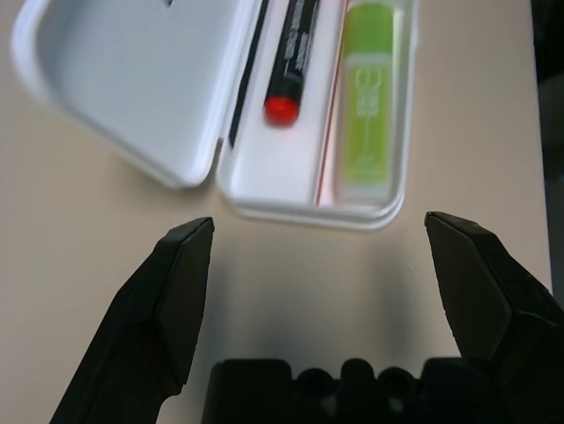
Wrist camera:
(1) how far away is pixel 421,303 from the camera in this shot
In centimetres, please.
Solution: 15.1cm
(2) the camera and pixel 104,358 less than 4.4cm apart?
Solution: no
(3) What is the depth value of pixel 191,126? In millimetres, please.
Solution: 176mm
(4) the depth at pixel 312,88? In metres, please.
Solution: 0.191m
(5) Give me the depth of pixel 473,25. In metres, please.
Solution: 0.202m
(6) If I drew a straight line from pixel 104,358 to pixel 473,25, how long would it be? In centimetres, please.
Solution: 23.0cm
